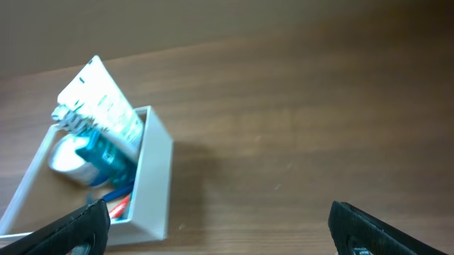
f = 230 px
the container at pixel (50, 195) depth along approach from the jaw tips	8.4 inches
fingertip-to-container at pixel (50, 195) lateral offset	Left 11.1 inches
the blue bottle side relative to gripper (left/right)	Left
the blue bottle depth estimate	13.0 inches
